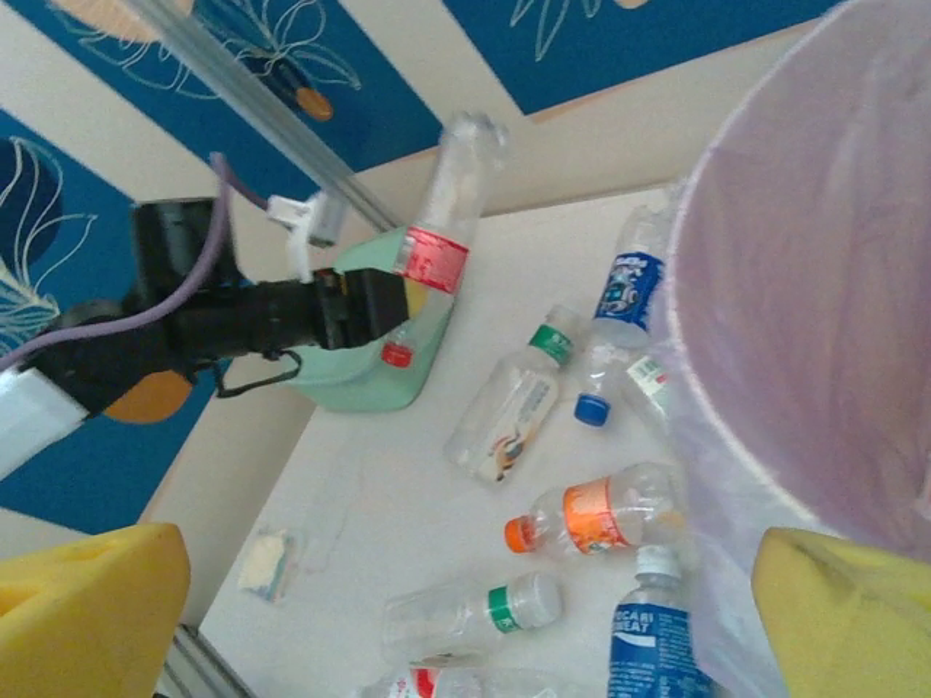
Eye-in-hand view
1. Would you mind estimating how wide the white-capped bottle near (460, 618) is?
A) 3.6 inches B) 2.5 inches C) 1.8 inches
B
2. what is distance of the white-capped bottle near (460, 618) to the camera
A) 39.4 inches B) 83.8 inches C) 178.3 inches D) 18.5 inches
D
